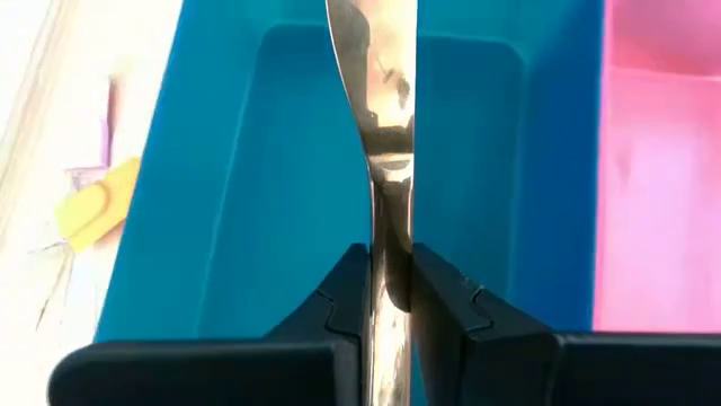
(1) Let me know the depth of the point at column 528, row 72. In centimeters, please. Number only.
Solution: 21.5
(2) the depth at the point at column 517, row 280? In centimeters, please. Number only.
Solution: 19.4
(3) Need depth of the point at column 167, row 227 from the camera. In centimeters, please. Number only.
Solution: 18.1
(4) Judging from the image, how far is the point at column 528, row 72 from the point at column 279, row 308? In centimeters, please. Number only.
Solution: 19.9
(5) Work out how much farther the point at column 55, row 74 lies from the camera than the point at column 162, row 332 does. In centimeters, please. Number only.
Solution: 5.8
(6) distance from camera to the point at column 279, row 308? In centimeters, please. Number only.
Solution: 20.9
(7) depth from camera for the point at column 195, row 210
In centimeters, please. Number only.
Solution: 20.0
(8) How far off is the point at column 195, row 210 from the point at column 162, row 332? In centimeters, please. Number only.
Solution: 6.4
